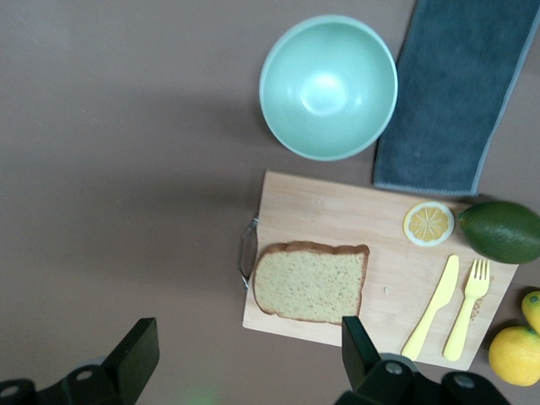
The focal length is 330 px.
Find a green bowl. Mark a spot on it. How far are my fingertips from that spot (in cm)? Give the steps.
Where the fingertips would meet: pixel (250, 322), depth ~ 16.4 cm
Green bowl: pixel (329, 83), depth ~ 35.6 cm
Forward = object depth - fingertip depth = 35.6 - 16.4 = 19.2 cm
Right of the fingertips ~ 7.4 cm
Down from the fingertips ~ -19.1 cm
Total distance = sqrt(forward**2 + right**2 + down**2) = sqrt(19.2**2 + 7.4**2 + (-19.1)**2) = 28.1 cm
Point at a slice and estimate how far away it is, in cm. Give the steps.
Pixel: (308, 282)
Edges: (255, 274), (362, 286)
Size in the image = sqrt((362 - 255)**2 + (286 - 274)**2) = 108 px
Physical size ~ 13.8 cm
Depth = focal length * physical size / size in the image = 330 * 13.8 / 108 = 42.2 cm
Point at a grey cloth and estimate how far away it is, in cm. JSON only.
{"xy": [466, 46], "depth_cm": 33.5}
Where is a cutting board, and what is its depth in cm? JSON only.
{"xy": [302, 208], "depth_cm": 40.5}
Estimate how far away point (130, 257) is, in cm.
46.8
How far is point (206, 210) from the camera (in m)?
0.431
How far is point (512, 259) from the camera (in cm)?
34.1
